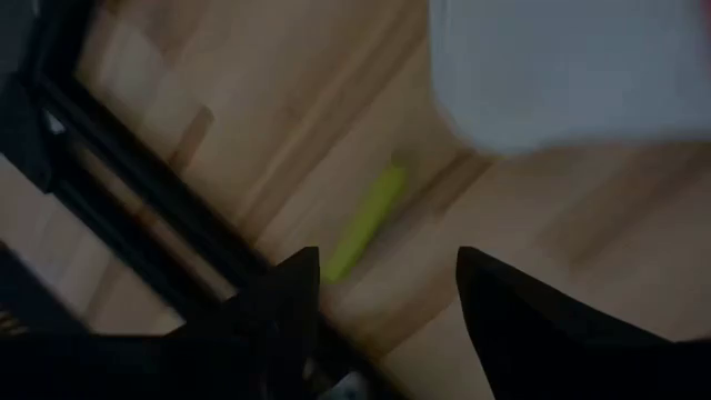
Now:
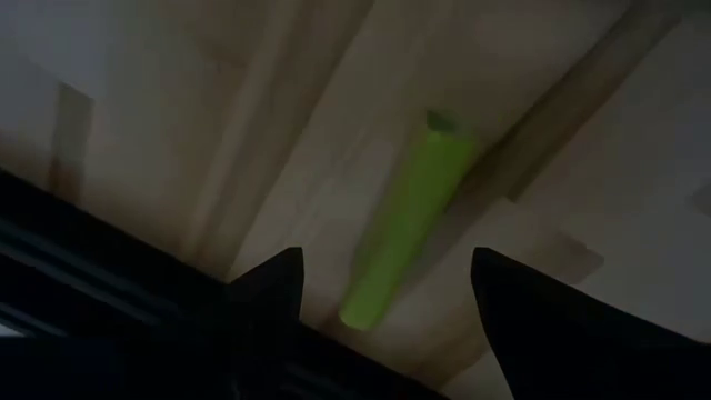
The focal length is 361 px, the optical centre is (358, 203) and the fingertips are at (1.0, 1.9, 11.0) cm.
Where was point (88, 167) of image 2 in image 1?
[194, 159]
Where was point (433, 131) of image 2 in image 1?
[392, 166]
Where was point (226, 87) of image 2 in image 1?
[288, 126]
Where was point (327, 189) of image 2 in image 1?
[332, 192]
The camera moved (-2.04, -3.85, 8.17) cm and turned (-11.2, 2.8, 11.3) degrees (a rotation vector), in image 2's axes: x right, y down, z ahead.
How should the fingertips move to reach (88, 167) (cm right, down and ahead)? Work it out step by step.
Match in image 1: (194, 159)
Lens distortion: small
With the camera's turn undone = (194, 159) rotated by (11.2, -2.8, -11.3) degrees = (153, 121)
Parallax in x = 153 − 88 = 65 px
Pixels from centre = 153 − 358 = -205 px
Depth = (focal length × move right − pixels from centre × move ahead) ÷ parallax = (361 × (-2.04) − (-205) × 8.17) ÷ 65 = (-736.44 − (-1674.85)) ÷ 65 = 938.41 ÷ 65 = 14.4 cm
Right of the camera = (x − centre x) × depth ÷ focal length = (88 − 358) × 14.4 ÷ 361 = -10.8 cm
Down from the camera = (y − centre y) × depth ÷ focal length = (167 − 203) × 14.4 ÷ 361 = -1.4 cm
From the fingertips = (right, down, depth) − fingertips = (-10.8, -1.4, 14.4) − (1.0, 1.9, 11.0) = (-11.8, -3.3, 3.4) cm
Between the fingers? no
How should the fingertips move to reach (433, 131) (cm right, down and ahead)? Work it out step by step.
Match in image 1: (392, 166)
Lens distortion: small
With the camera's turn undone = (392, 166) rotated by (11.2, -2.8, -11.3) degrees = (360, 88)
Parallax in x = 360 − 433 = -73 px
Pixels from centre = 360 − 358 = 2 px
Depth = (focal length × move right − pixels from centre × move ahead) ÷ parallax = (361 × (-2.04) − 2 × 8.17) ÷ (-73) = (-736.44 − 16.34) ÷ (-73) = -752.78 ÷ (-73) = 10.3 cm
Right of the camera = (x − centre x) × depth ÷ focal length = (433 − 358) × 10.3 ÷ 361 = 2.1 cm
Down from the camera = (y − centre y) × depth ÷ focal length = (131 − 203) × 10.3 ÷ 361 = -2.1 cm
From the fingertips = (right, down, depth) − fingertips = (2.1, -2.1, 10.3) − (1.0, 1.9, 11.0) = (1.1, -4.0, -0.7) cm
Between the fingers? no
